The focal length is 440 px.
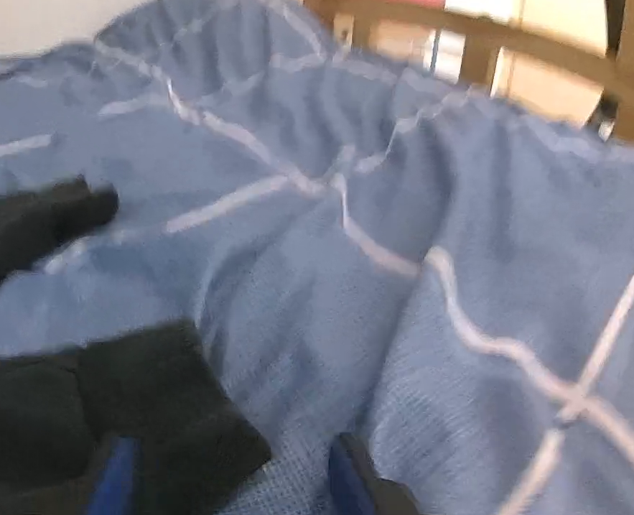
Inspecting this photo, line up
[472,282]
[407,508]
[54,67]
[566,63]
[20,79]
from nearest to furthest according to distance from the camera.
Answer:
1. [407,508]
2. [472,282]
3. [566,63]
4. [20,79]
5. [54,67]

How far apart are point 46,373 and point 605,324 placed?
0.243 metres

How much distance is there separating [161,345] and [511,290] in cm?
17.0

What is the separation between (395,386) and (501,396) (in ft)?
0.141

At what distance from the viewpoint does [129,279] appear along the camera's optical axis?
0.741ft

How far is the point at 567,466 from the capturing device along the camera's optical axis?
4.52 inches

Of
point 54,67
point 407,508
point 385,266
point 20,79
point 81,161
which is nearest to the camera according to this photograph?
point 407,508

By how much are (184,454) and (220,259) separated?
4.55 inches

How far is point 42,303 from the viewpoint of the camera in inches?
8.31

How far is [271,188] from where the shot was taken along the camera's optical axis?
31.8 centimetres

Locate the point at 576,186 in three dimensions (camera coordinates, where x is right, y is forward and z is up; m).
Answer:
(0.225, 0.331, 0.067)

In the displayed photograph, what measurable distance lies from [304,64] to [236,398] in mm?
621

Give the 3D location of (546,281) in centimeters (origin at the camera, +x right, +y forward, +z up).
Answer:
(12.5, 21.8, -0.8)

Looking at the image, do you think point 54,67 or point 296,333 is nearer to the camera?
point 296,333

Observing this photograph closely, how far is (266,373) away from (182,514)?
0.063 m

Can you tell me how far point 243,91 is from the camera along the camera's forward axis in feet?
1.862

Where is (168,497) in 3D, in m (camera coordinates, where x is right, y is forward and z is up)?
(-0.041, 0.108, -0.069)

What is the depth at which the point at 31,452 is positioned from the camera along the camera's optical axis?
0.115 metres

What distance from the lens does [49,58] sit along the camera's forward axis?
2.649 feet

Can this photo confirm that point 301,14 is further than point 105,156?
Yes

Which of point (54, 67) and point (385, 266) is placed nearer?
point (385, 266)

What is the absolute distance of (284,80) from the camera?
59.0 centimetres

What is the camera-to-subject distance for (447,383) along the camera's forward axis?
0.486ft
